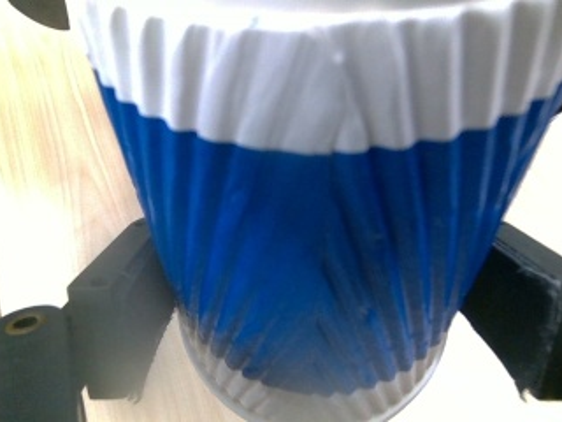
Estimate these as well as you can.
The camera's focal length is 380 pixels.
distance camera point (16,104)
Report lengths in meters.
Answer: 0.297 m
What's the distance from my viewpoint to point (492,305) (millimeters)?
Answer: 80 mm
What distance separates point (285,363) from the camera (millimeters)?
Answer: 67 mm
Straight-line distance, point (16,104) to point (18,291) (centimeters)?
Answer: 15.1 cm
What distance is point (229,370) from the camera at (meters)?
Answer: 0.073 m
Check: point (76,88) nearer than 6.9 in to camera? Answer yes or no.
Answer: no
